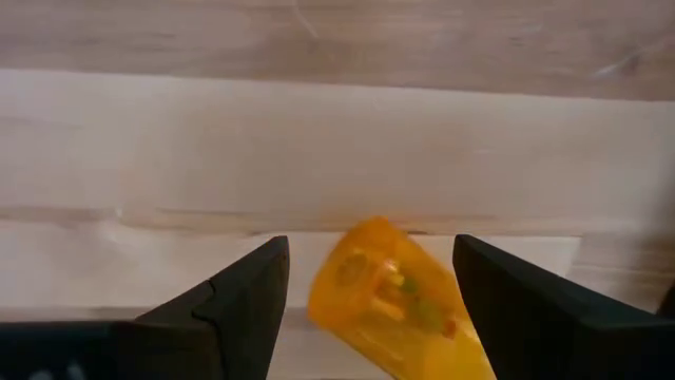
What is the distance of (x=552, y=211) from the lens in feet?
0.413

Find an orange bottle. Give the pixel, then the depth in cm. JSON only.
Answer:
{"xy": [396, 296], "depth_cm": 11.9}

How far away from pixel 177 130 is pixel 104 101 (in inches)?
0.84

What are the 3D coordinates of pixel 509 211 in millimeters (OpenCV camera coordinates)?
(60, 8, 125)

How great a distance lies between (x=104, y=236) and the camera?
0.387 ft

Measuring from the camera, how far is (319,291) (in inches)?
5.08

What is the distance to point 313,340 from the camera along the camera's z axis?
0.145m

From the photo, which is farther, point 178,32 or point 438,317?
point 438,317

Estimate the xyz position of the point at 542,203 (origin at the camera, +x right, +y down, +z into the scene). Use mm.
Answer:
(72, 5, 124)

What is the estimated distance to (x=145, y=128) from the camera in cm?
10.3

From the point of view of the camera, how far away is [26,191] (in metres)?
0.109

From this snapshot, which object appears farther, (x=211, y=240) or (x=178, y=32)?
(x=211, y=240)

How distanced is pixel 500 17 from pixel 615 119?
2.15 inches

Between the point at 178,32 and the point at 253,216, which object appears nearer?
the point at 178,32

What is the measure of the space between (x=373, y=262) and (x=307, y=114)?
54mm

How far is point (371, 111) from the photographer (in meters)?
0.106

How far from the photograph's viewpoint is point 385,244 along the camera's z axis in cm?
11.9
